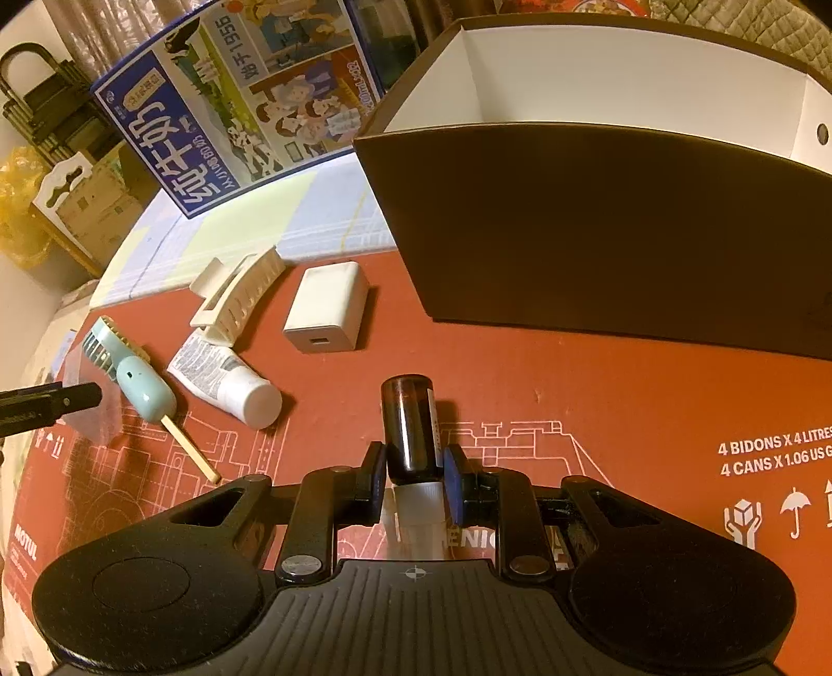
Camera-wise, the dark bottle at column 408, row 407 or the dark brown box at column 576, row 172, which is closer?
The dark brown box.
How long is the dark bottle at column 408, row 407 at its longest point? Roughly is fine.
~0.04 m.
How wide is the dark bottle at column 408, row 407, so I know how far to open the claw? Roughly is fine.
~0.02 m.
